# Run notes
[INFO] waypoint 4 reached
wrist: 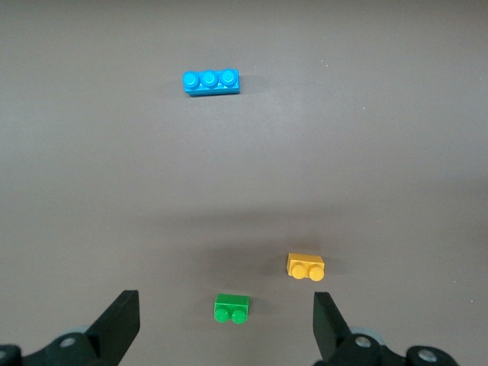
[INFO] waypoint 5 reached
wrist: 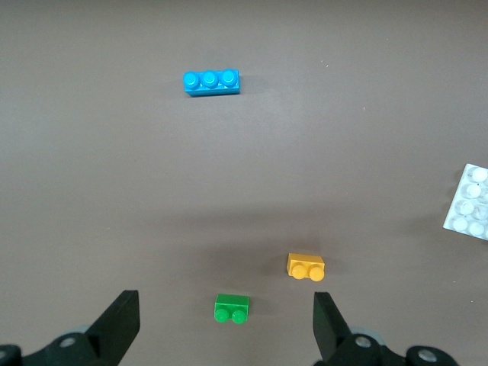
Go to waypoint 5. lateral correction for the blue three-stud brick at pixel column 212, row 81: left by 4.6 centimeters
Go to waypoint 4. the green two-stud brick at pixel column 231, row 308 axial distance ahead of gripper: 37.0 centimeters
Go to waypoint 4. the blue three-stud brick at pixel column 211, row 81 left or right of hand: left
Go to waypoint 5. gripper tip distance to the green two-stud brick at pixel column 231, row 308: 42.0 centimeters
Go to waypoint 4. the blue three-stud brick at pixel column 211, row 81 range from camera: 47.9 centimeters
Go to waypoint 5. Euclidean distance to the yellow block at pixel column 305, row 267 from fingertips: 39.1 centimeters
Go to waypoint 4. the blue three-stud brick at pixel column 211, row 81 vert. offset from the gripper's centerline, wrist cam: up by 20.3 centimeters
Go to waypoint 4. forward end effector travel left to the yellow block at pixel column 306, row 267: 35.4 centimeters
